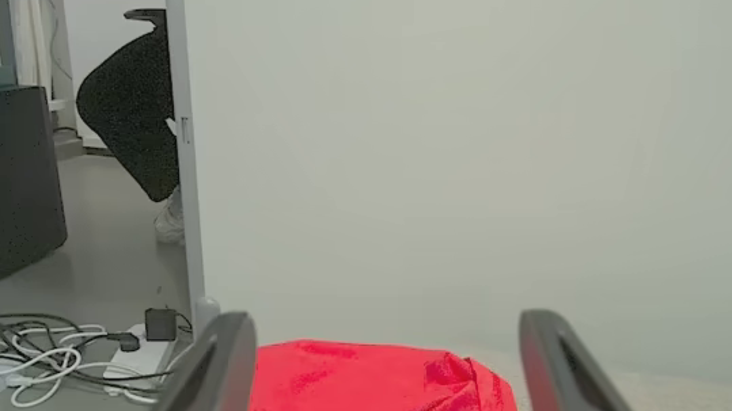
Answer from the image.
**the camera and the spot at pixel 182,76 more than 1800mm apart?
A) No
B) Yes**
A

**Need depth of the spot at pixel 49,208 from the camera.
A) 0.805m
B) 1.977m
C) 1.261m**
B

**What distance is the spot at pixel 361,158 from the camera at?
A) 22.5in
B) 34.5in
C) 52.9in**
B

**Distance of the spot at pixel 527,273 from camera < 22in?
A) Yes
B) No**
B

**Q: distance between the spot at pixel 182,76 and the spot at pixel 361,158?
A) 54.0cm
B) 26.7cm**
B

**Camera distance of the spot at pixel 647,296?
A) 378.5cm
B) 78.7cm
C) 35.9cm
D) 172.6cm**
B

